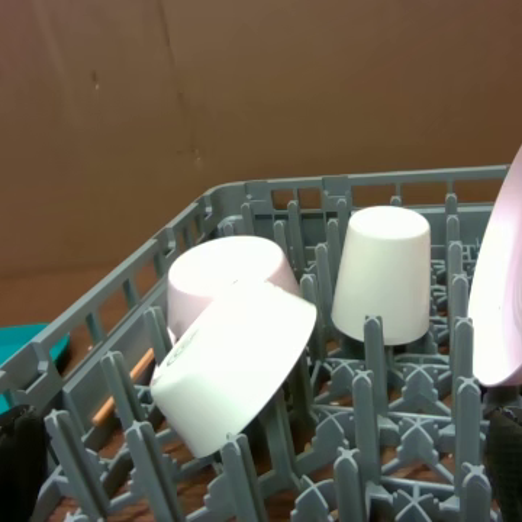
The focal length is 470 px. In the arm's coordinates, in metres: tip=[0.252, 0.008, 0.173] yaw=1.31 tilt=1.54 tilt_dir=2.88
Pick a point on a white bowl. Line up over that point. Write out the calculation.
White bowl: pixel (222, 371)
Where the gripper would land: below the image
Offset right in the image ≈ -0.036 m
Offset up in the image ≈ 0.125 m
Image right, in the arm's axes = (cos(yaw), sin(yaw)) = (cos(1.31), sin(1.31)) = (0.258, 0.966)
Image up, in the arm's axes = (-sin(yaw), cos(yaw)) = (-0.966, 0.258)
Move = offset right × image right + offset up × image up = -0.036 × (0.258, 0.966) + 0.125 × (-0.966, 0.258) = (-0.130, -0.003) m
New position = tip + move = (0.252, 0.008) + (-0.130, -0.003) = (0.122, 0.005) m
Distance to move = √((-0.130)² + (-0.003)²) = 0.130 m
Lined up to begin with (within 0.02 m)? 0.130 ≥ 0.02, so no
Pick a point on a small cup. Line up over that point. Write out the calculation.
Small cup: pixel (383, 276)
Where the gripper would land: below the image
Offset right in the image ≈ 0.066 m
Offset up in the image ≈ 0.213 m
Image right, in the arm's axes = (cos(yaw), sin(yaw)) = (cos(1.31), sin(1.31)) = (0.258, 0.966)
Image up, in the arm's axes = (-sin(yaw), cos(yaw)) = (-0.966, 0.258)
Move = offset right × image right + offset up × image up = 0.066 × (0.258, 0.966) + 0.213 × (-0.966, 0.258) = (-0.189, 0.119) m
New position = tip + move = (0.252, 0.008) + (-0.189, 0.119) = (0.063, 0.127) m
Distance to move = √((-0.189)² + 0.119²) = 0.223 m
Lined up to begin with (within 0.02 m)? 0.223 ≥ 0.02, so no
